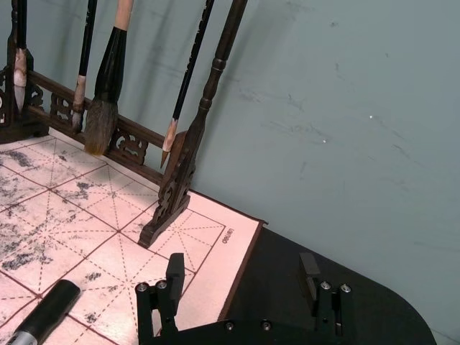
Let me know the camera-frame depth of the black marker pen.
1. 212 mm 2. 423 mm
1
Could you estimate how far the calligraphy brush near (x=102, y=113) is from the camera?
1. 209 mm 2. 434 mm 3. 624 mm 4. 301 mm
4
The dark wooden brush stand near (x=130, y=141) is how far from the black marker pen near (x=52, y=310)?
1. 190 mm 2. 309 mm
1
